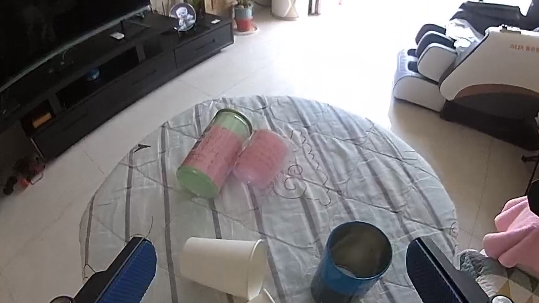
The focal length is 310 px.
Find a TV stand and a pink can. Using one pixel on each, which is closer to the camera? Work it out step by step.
TV stand: at (97, 82), depth ≈ 152.2 cm
Pink can: at (261, 156), depth ≈ 43.4 cm
Comparison: 43.4 < 152.2
Closer to the camera: pink can
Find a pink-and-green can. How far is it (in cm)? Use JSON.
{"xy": [214, 151], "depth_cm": 42.7}
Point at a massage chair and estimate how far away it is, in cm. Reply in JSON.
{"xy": [509, 62], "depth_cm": 125.3}
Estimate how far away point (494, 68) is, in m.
1.321
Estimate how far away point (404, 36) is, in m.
2.576
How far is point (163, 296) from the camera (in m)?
0.333
